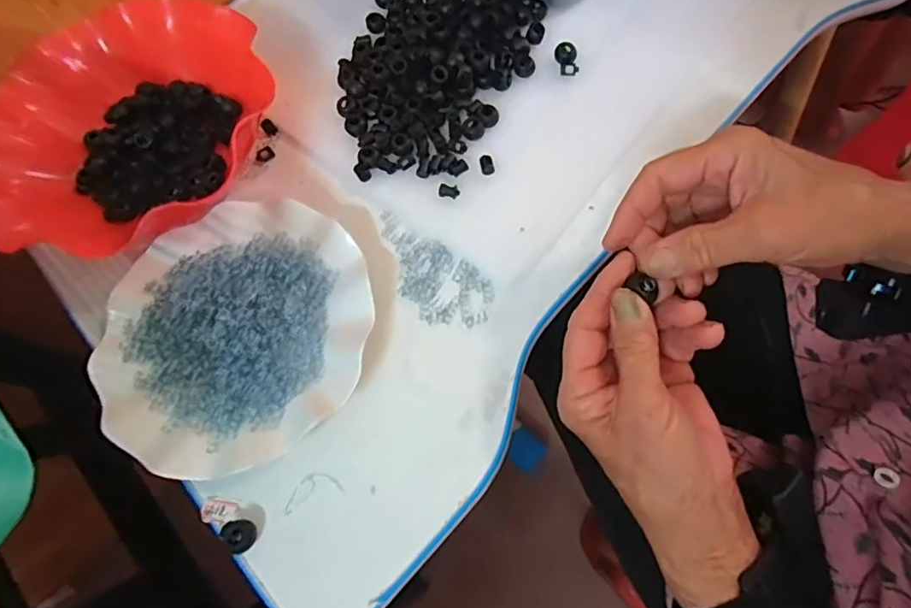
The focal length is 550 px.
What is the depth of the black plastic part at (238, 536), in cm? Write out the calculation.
Edge pixels: (226, 545), (253, 523)
Actual size: about 2.1 cm
Size in pixels = sqrt((253 - 226)^2 + (545 - 523)^2) = 35 px
Distance = focal length * actual size / size in pixels = 550 * 2.1 / 35 = 33.0 cm
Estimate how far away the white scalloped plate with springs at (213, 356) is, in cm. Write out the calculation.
Edge pixels: (90, 354), (363, 354)
Actual size: about 18.2 cm
Size in pixels = 363 - 90 = 273 px
Distance = focal length * actual size / size in pixels = 550 * 18.2 / 273 = 36.7 cm
